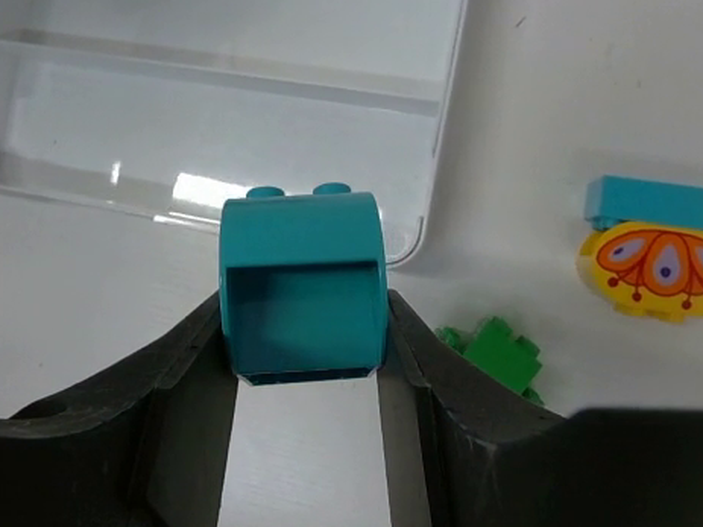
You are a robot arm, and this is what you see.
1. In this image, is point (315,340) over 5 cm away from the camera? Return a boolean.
true
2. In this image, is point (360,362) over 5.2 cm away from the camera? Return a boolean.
true
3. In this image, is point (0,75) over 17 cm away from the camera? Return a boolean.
true
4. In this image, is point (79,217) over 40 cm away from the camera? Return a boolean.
false
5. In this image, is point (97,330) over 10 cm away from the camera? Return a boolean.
true
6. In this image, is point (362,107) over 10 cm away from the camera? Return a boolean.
true
